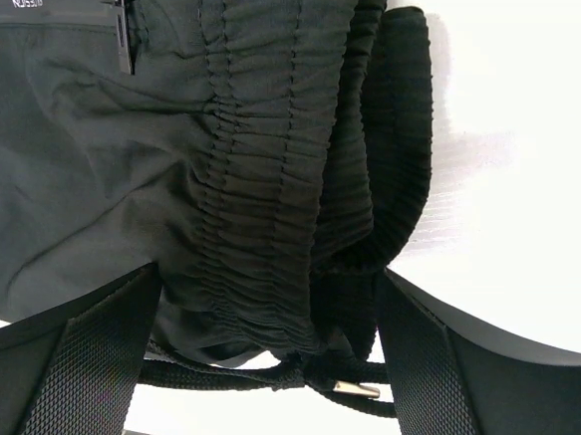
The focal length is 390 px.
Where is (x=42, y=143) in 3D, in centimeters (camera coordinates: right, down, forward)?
(-11.6, -3.4, 17.9)

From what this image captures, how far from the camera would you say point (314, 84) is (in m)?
0.088

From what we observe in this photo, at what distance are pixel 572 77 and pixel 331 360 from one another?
126 mm

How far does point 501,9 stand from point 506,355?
0.338 feet

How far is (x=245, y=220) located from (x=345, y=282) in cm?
5.7

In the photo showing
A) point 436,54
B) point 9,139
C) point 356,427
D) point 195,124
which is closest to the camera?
point 195,124

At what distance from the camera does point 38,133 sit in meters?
0.178

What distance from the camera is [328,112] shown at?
0.297ft

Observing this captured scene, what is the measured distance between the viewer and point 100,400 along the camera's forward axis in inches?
3.89

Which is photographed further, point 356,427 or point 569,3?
point 356,427

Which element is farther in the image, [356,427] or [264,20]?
[356,427]

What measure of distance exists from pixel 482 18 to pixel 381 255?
0.261ft

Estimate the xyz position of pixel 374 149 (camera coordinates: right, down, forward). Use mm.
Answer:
(27, -22, 126)

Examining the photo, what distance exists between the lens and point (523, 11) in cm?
11.6

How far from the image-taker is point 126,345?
0.115 m

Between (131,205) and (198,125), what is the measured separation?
0.144ft

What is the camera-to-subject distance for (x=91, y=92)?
135 mm

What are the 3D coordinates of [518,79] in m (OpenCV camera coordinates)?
(0.073, -0.044, 0.126)

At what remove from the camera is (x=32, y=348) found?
0.072 m

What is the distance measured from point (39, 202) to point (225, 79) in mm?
154

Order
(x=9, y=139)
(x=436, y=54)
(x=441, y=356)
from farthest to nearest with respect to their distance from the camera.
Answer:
(x=9, y=139) → (x=436, y=54) → (x=441, y=356)

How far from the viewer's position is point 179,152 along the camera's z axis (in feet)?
0.365

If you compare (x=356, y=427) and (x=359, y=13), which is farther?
(x=356, y=427)
